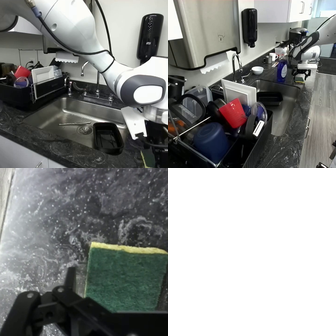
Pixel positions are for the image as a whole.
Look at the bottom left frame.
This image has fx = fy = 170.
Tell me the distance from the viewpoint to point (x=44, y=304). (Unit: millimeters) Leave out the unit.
109
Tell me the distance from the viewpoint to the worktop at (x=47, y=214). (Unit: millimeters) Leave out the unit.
152
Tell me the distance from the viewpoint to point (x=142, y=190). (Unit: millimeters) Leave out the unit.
141
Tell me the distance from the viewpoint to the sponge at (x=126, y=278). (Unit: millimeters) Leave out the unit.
163
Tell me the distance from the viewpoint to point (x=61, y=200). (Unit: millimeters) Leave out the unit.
147
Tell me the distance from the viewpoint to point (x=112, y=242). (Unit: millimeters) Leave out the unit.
160
